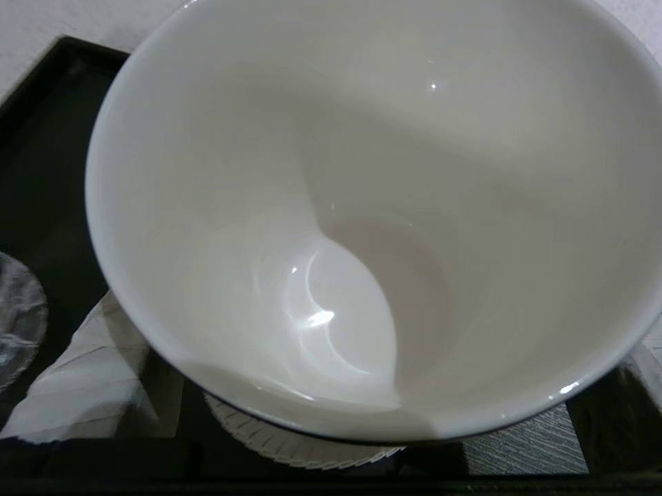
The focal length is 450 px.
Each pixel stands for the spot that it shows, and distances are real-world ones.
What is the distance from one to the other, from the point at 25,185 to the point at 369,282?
0.17 meters

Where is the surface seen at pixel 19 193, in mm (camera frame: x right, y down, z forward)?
(-140, -25, 197)

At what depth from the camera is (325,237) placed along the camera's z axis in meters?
0.14

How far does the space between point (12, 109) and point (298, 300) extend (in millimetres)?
174

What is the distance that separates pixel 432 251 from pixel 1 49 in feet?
0.79

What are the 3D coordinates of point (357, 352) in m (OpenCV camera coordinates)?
(0.008, 0.030, 0.128)

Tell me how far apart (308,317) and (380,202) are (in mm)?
40

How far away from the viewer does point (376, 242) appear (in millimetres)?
137

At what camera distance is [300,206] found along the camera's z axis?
13.2 centimetres

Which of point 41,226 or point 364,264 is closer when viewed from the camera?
point 364,264

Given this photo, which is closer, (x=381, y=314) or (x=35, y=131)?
(x=381, y=314)

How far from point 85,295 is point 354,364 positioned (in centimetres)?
11.8

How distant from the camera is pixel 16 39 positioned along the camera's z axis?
0.740ft

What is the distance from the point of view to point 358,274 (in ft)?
0.45

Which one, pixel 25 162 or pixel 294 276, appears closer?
pixel 294 276

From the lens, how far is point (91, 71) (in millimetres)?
219

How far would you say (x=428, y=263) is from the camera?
0.13m

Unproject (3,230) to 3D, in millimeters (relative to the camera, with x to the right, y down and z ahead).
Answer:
(-143, -8, 191)

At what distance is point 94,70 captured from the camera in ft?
0.71

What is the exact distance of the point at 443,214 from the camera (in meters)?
0.12
